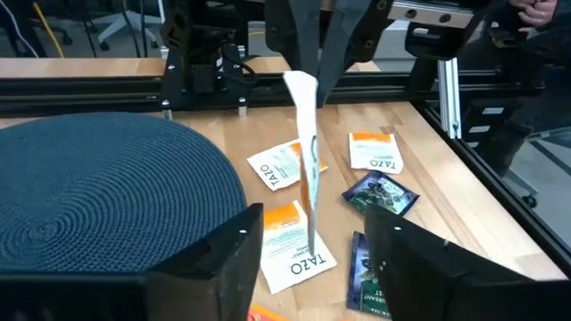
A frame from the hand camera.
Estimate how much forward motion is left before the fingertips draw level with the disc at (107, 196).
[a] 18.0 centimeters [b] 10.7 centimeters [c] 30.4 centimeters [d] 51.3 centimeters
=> [a]
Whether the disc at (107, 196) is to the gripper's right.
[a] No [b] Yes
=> [a]
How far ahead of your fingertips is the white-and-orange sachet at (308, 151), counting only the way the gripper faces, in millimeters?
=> 6 millimeters
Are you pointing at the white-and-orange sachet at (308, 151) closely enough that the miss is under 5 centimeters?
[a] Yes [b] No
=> [a]
